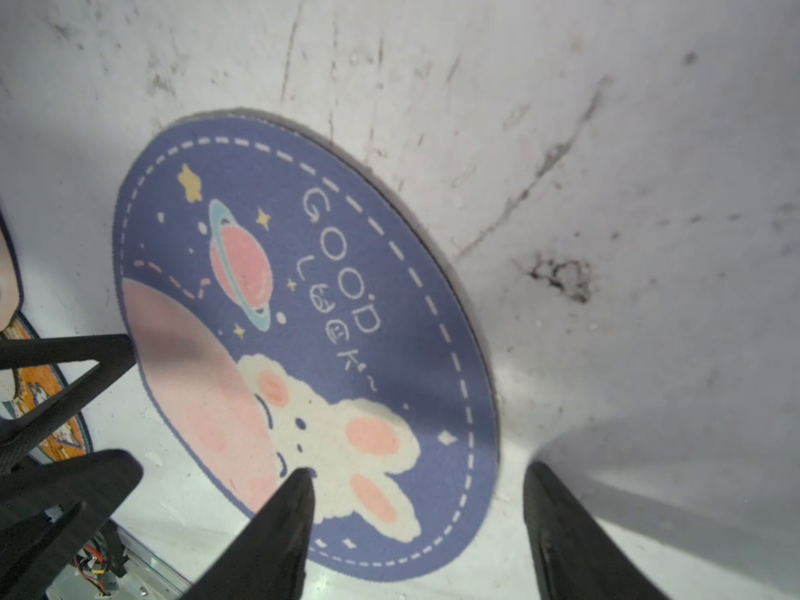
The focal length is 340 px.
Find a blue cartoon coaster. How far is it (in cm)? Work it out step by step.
Position in the image: (310, 359)
Endpoints: (152, 142), (458, 554)
Apparent size = sqrt((458 - 152)^2 + (554 - 142)^2) = 513 px
Real size ≈ 17.0 cm
Distance = focal length * real size / apparent size = 340 * 17.0 / 513 = 11.3 cm
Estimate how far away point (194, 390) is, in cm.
15.9
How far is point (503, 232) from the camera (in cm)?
7.7
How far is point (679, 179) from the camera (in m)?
0.061
